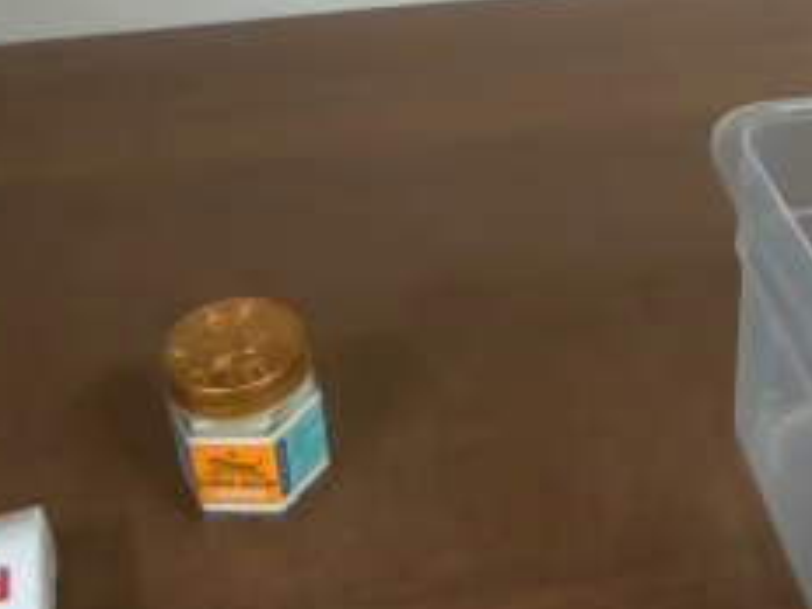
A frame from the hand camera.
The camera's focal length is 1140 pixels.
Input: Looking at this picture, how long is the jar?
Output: Looks like 2.3 inches.
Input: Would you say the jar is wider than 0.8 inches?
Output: yes
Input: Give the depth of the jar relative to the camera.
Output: Estimated at 11.7 inches.
